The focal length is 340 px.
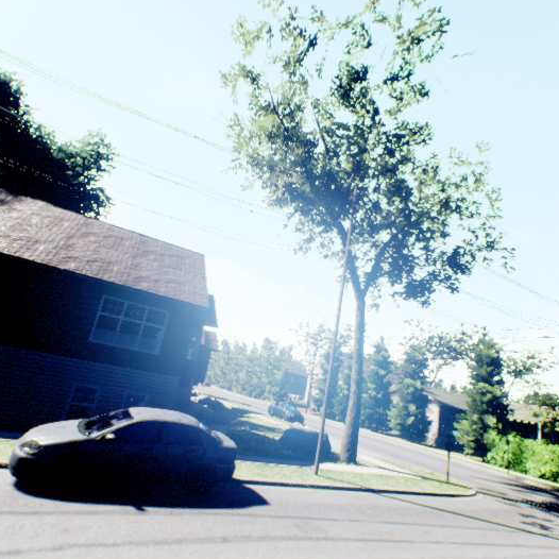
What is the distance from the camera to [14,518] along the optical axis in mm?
5317

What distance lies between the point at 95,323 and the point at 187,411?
70.2ft

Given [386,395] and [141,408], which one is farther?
[386,395]

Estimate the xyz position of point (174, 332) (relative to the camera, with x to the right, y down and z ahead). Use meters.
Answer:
(-4.91, 2.55, 15.90)

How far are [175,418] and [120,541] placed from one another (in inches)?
130

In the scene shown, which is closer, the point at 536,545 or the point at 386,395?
the point at 536,545

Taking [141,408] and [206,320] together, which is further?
[206,320]

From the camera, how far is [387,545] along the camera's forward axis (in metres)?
6.85

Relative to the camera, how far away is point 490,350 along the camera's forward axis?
29.9 metres

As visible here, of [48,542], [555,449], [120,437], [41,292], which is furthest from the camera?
[555,449]

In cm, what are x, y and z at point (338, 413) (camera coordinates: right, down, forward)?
(821, 1884, 4589)

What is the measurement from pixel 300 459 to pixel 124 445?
8820 mm

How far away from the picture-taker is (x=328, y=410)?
47886mm

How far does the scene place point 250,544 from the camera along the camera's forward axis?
229 inches

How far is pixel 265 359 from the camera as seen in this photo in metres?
73.4

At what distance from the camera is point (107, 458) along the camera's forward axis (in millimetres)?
7147

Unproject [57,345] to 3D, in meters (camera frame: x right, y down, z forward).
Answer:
(-9.05, 2.78, 13.84)

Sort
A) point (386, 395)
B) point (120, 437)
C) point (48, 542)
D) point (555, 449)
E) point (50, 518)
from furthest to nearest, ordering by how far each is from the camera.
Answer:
1. point (386, 395)
2. point (555, 449)
3. point (120, 437)
4. point (50, 518)
5. point (48, 542)

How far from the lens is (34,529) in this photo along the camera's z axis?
5068 millimetres

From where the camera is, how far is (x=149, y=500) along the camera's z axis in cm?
705

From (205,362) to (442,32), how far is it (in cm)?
3246

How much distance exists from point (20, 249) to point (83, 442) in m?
10.8

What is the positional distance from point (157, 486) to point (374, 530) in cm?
530
